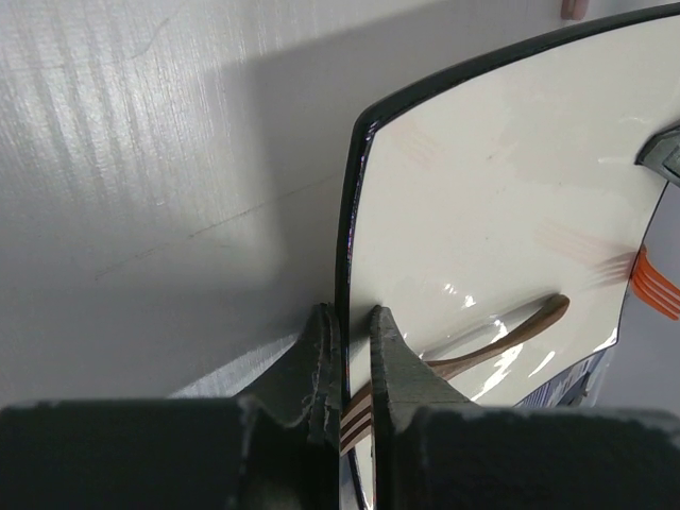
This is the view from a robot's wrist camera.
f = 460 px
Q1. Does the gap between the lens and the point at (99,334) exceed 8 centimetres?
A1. yes

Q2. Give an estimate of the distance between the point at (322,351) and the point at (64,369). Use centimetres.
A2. approximately 6 centimetres

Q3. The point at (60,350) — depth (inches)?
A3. approximately 4 inches

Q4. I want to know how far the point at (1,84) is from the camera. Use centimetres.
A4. approximately 9 centimetres

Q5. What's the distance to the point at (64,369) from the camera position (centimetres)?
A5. approximately 11 centimetres

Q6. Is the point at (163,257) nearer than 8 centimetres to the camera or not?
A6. no

